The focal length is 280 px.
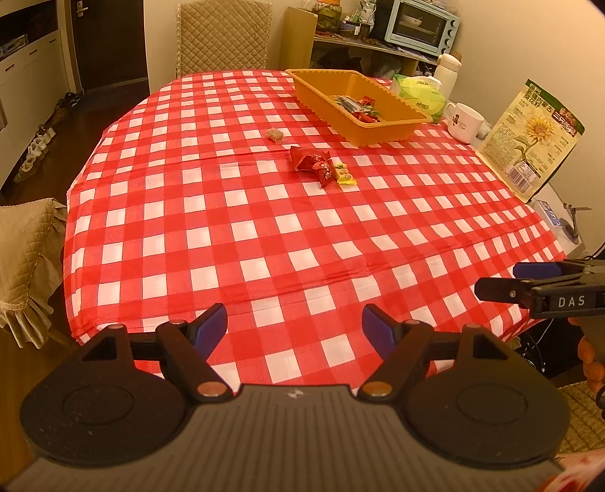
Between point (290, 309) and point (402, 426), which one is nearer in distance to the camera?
point (402, 426)

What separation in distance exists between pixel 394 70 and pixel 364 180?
126.6cm

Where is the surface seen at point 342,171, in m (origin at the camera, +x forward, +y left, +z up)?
(0.416, -0.071, 0.103)

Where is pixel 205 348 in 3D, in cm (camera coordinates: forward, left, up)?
(10.5, 3.7, -4.4)

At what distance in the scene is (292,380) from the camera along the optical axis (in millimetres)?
234

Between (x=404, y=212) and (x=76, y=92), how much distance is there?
3423 millimetres

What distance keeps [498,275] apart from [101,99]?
322.7cm

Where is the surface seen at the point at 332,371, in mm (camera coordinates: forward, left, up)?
(243, -35, -123)

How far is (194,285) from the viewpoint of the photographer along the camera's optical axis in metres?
0.278

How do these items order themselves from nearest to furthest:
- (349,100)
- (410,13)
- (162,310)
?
(162,310) < (349,100) < (410,13)

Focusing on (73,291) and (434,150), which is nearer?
(73,291)

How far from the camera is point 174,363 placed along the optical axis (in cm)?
7.0

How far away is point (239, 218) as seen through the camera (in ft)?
1.130

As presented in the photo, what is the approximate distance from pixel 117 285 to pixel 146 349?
0.747 ft

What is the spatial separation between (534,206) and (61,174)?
2.378 metres

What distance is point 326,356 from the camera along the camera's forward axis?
25.2 cm

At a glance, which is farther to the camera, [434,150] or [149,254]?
[434,150]

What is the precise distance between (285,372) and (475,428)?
22.0 cm

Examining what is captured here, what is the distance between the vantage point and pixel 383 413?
51 millimetres

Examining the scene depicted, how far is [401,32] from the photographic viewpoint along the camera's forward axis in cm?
107.8

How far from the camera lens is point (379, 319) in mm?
115

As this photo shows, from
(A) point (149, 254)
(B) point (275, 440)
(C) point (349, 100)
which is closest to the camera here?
(B) point (275, 440)

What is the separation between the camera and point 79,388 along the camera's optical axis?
4.8 centimetres
